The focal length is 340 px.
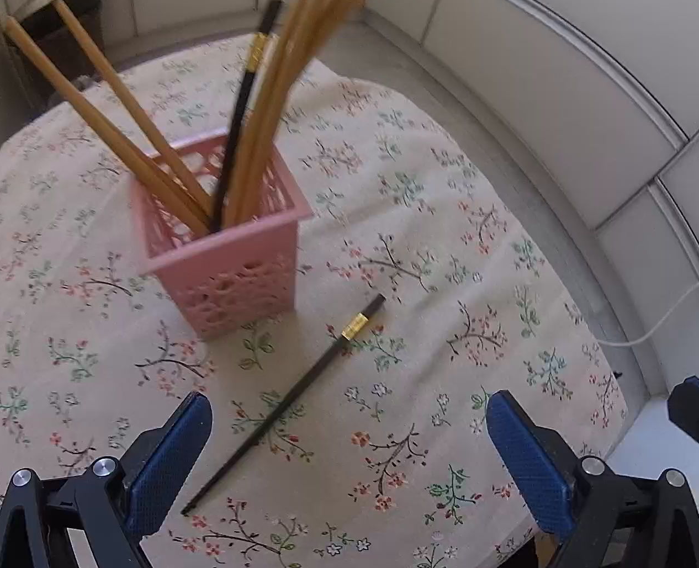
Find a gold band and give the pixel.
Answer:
[355,327]

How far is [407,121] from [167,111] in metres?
0.260

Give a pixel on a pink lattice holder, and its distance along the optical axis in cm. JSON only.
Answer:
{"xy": [224, 266], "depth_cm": 14.9}

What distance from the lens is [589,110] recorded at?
0.494 meters

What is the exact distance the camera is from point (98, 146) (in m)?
0.256

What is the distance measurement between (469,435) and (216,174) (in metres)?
0.233

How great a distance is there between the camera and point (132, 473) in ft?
0.195

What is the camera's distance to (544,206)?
0.734 metres

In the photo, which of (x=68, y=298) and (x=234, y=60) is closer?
(x=68, y=298)

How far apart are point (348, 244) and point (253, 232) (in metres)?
0.131

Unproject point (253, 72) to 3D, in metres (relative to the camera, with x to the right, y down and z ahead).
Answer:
(-0.045, -0.101, 0.135)

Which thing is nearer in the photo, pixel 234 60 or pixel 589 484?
pixel 589 484

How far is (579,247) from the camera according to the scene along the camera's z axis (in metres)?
0.679

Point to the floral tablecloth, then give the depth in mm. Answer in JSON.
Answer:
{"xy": [407, 327], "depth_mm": 237}

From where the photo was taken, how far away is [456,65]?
772mm

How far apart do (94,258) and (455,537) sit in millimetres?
337

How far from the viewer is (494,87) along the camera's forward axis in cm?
69.8

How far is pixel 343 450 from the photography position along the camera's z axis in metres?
0.193

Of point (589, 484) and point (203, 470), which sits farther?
point (203, 470)

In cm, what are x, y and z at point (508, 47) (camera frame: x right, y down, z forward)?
(37.2, -56.6, 59.5)
